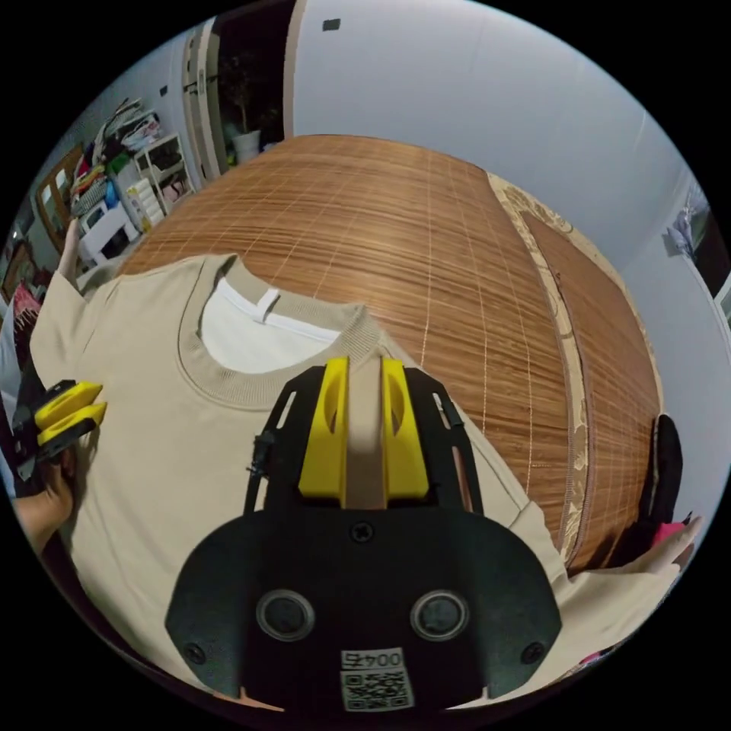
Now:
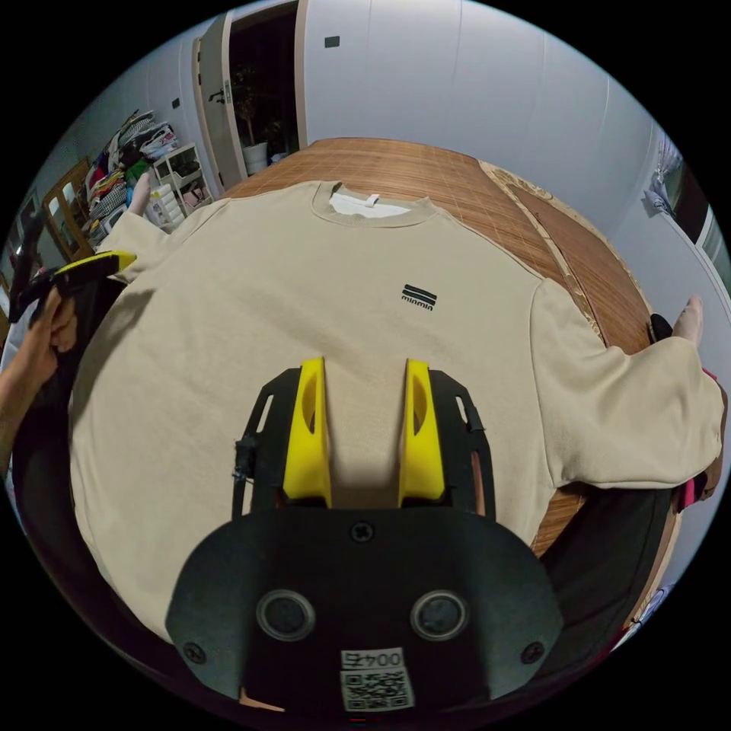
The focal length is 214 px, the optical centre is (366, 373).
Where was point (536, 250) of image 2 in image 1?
[545, 389]
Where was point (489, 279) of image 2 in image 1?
hidden
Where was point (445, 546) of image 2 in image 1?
on the gripper
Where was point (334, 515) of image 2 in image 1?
on the gripper
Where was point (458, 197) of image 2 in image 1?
[439, 261]
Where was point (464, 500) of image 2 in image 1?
on the gripper
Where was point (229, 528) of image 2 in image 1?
on the gripper
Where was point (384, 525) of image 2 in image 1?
on the gripper
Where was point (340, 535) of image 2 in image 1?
on the gripper
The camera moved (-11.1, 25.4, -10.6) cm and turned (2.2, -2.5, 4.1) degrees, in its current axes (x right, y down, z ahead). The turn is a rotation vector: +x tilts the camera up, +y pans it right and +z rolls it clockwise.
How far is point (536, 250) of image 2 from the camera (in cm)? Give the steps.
Match in image 1: (545, 389)
Lens distortion: too large to triangulate
Depth ~ 30.1 cm
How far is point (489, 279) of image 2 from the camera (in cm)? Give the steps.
Match in image 1: hidden, so can't triangulate
Depth ~ 23.4 cm
